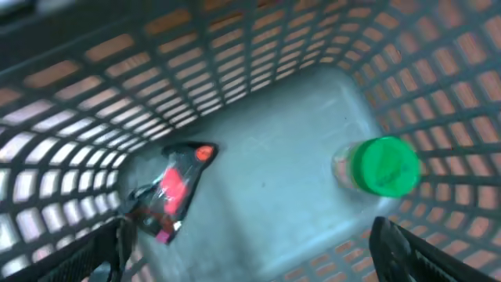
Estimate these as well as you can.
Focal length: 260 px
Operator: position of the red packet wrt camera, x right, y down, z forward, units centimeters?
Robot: (-9.5, 5.9, 32.2)
